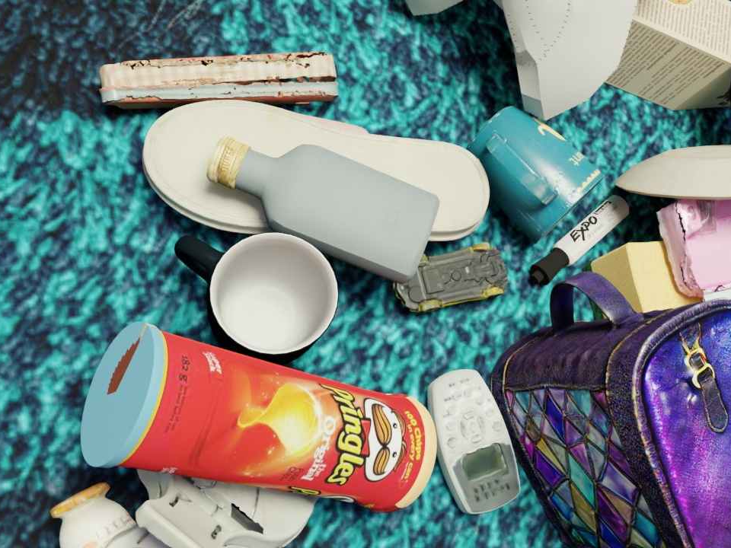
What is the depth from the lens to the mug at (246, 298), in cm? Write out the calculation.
Edge pixels: (178, 258), (326, 258)
Real span across the view ≈ 10.7 cm
Apparent span = 326 − 178 = 148 px
Focal length ≈ 700 px
Depth = focal length × real span / apparent span = 700 × 10.7 / 148 = 50.6 cm
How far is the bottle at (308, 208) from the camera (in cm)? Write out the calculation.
Edge pixels: (213, 153), (427, 243)
Real span across the view ≈ 17.0 cm
Apparent span = √((427 − 213)² + (243 − 153)²) = 232 px
Depth = focal length × real span / apparent span = 700 × 17.0 / 232 = 51.3 cm
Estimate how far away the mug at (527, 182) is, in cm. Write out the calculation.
Edge pixels: (483, 124), (569, 212)
Real span across the view ≈ 10.6 cm
Apparent span = √((569 − 483)² + (212 − 124)²) = 123 px
Depth = focal length × real span / apparent span = 700 × 10.6 / 123 = 60.3 cm
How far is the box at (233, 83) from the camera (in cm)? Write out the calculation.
Edge pixels: (100, 84), (337, 76)
Real span across the view ≈ 19.1 cm
Apparent span = √((337 − 100)² + (84 − 76)²) = 237 px
Depth = focal length × real span / apparent span = 700 × 19.1 / 237 = 56.4 cm
